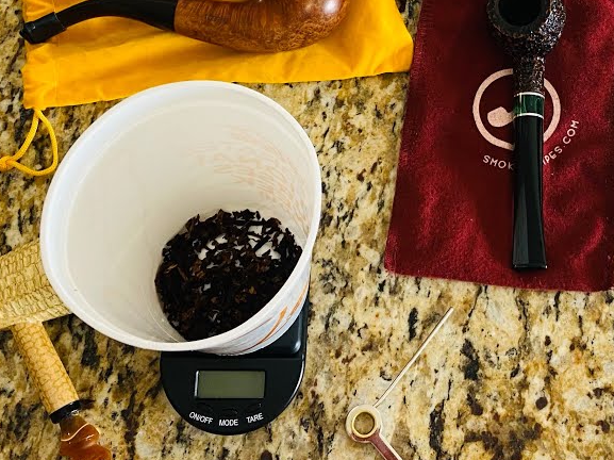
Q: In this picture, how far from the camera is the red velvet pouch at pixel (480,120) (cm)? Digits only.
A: 50.3
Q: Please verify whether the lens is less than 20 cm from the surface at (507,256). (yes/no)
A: No
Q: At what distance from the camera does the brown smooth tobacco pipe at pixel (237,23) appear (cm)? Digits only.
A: 49.5
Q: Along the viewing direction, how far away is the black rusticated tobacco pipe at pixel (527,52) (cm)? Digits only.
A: 49.1
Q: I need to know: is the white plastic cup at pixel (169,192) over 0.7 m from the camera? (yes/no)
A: No
